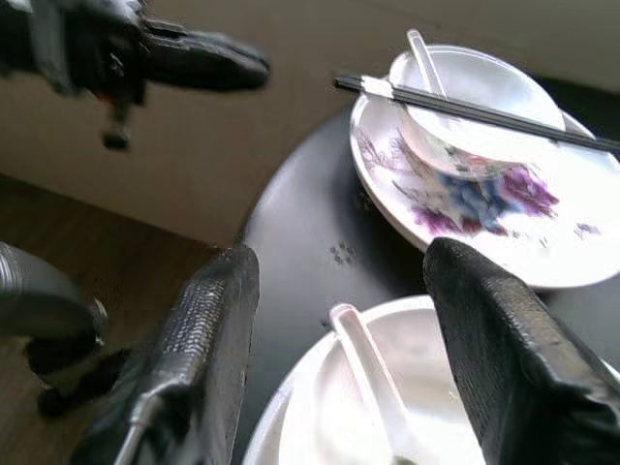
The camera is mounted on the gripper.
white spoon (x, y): (373, 388)
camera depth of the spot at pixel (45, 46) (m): 0.186
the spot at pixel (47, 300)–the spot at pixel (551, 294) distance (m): 0.498
